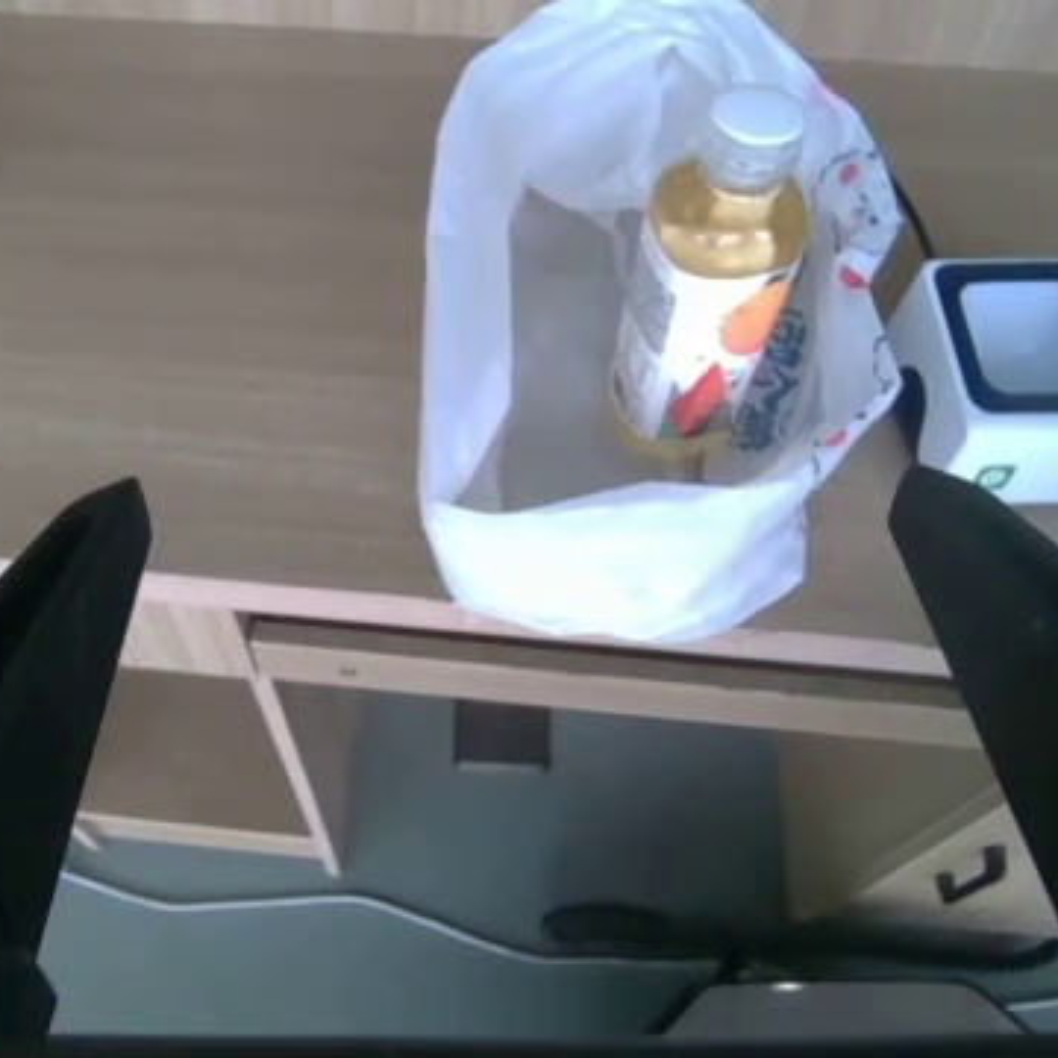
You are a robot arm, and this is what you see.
**Question:** What's the grasp width for the white cap? Tell me briefly.
**Answer:** To grasp the white cap, the gripper must open about 3.5 centimetres.

**Question:** Could you tell me the width of the bottle? Tell me briefly.
**Answer:** Measured across, the bottle comes to 6.6 centimetres.

**Question:** Longest visible extent of the bottle? Tell me briefly.
**Answer:** At full length, the bottle measures close to 17.3 centimetres.

